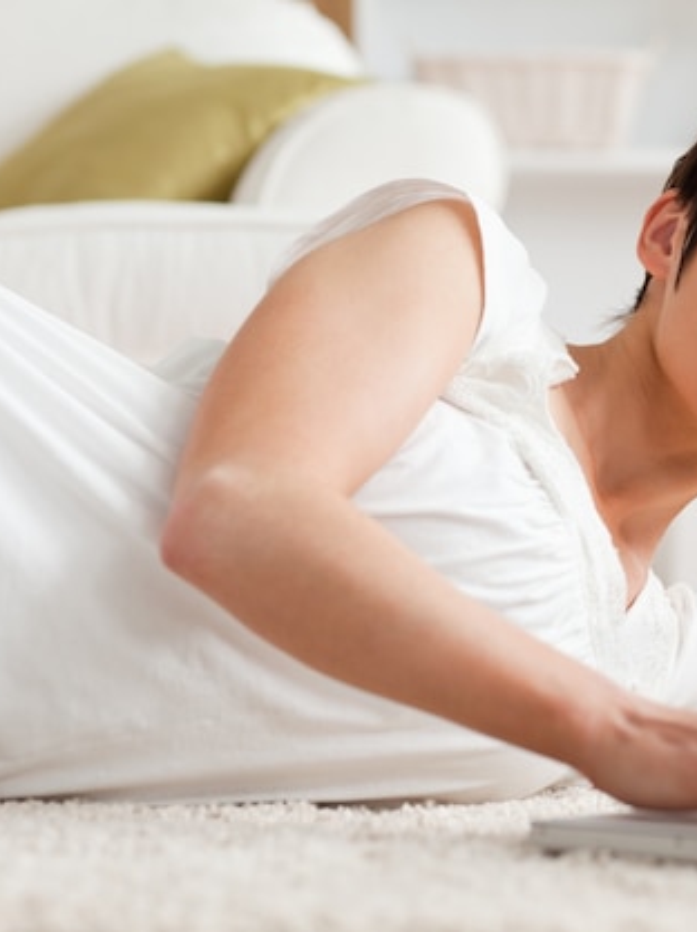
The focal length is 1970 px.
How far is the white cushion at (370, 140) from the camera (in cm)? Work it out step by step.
Endpoints: (238, 181), (508, 173)
Real size ≈ 35.8 cm
Size in the image = √((508 - 238)² + (181 - 173)²) = 270 px
Distance = focal length · real size / size in the image = 1970 · 35.8 / 270 = 261.2 cm
